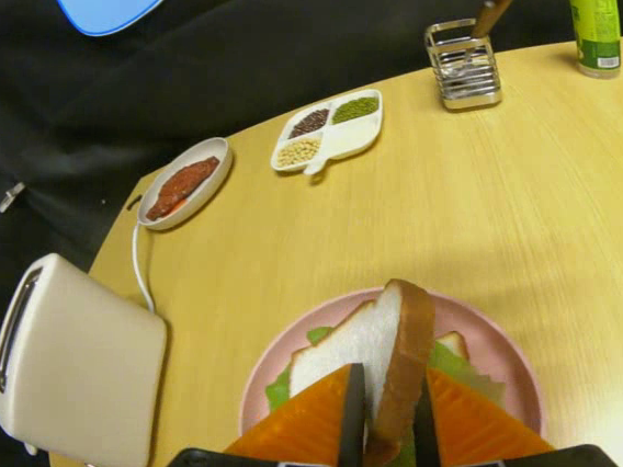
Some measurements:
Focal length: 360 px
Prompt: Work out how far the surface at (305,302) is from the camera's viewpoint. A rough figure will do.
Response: Approximately 12 inches.

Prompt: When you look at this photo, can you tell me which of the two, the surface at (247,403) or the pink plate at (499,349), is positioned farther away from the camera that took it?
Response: The surface at (247,403).

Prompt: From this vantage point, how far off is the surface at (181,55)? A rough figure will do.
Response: Approximately 22 inches.

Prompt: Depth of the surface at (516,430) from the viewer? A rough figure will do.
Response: Approximately 3 inches.

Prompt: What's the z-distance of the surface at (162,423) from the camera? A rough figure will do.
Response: Approximately 11 inches.

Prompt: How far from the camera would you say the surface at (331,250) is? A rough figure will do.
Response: Approximately 13 inches.

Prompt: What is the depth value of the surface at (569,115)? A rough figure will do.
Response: Approximately 12 inches.

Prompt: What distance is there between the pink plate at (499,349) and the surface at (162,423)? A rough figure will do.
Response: Approximately 13 inches.

